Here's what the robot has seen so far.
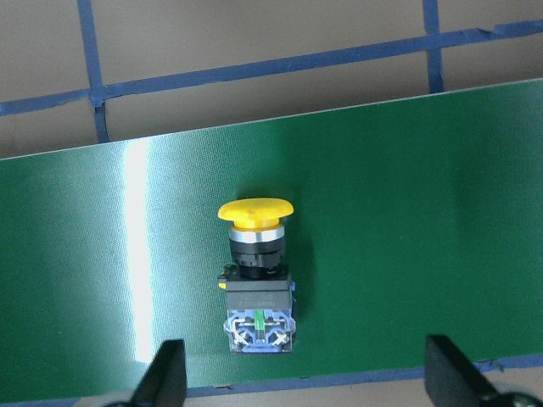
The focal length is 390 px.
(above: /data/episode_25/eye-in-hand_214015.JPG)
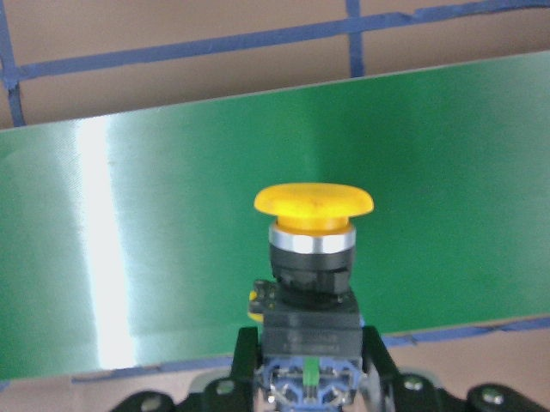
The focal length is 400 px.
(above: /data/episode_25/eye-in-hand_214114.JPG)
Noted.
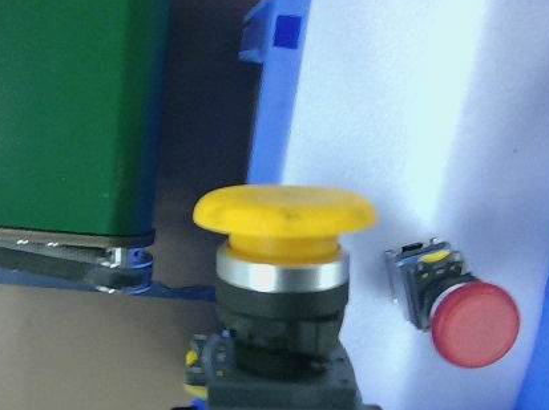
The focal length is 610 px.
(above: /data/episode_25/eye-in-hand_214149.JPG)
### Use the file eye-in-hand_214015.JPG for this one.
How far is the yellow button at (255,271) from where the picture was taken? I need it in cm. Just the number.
20.4

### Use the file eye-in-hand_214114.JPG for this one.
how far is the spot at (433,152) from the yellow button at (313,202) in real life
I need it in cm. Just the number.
12.2

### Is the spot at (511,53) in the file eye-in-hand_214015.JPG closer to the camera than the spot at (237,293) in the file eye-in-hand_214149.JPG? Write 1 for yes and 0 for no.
0

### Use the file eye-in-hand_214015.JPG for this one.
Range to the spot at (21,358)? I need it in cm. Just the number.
24.5

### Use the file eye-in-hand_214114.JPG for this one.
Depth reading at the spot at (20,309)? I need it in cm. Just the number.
23.8

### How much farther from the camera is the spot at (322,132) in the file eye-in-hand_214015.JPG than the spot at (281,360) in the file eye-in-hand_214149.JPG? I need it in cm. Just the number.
7.9

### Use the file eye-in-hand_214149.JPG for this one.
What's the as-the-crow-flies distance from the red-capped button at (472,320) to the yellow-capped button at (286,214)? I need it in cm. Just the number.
15.7

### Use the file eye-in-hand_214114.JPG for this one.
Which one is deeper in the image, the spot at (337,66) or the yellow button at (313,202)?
spot at (337,66)

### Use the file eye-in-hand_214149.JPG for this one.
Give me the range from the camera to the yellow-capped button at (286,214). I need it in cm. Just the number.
13.5

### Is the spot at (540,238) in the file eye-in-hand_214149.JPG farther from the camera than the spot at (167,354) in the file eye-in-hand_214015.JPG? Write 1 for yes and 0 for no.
1

